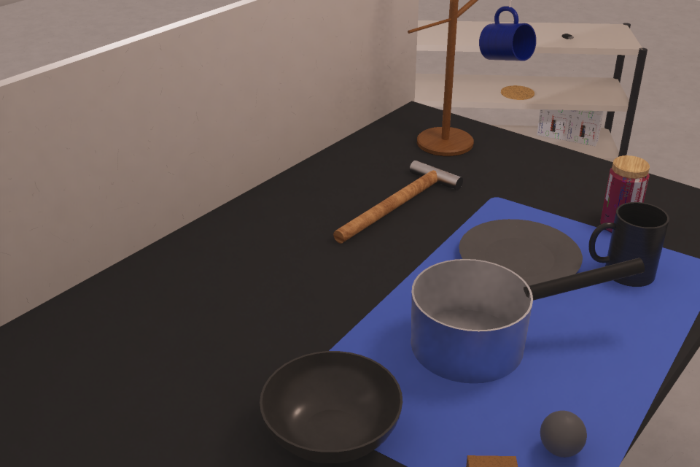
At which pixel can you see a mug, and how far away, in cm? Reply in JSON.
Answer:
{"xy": [634, 240], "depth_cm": 128.7}

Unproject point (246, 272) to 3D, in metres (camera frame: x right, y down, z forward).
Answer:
(-0.172, 0.065, 1.370)

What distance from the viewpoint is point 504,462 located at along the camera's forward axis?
990mm

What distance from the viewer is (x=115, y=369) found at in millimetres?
1170

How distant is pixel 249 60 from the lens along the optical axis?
1482mm

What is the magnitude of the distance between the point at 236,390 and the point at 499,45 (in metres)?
0.976

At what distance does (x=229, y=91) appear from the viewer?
146.9 cm

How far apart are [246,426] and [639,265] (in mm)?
594

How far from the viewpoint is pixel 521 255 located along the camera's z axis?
1402 mm

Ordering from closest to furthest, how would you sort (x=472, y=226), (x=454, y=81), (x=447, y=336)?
(x=447, y=336) → (x=472, y=226) → (x=454, y=81)

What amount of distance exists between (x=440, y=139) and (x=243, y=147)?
1.472 ft

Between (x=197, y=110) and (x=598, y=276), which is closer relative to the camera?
(x=598, y=276)

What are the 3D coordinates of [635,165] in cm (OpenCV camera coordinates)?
(48.9, -11.7, 140.7)

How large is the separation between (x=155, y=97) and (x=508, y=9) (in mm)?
792

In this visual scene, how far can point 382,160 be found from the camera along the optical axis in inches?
67.24

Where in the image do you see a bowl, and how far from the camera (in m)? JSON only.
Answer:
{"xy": [331, 406], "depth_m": 1.099}

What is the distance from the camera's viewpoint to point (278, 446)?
3.436ft

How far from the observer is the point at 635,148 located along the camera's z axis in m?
3.476

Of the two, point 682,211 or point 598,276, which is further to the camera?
point 682,211
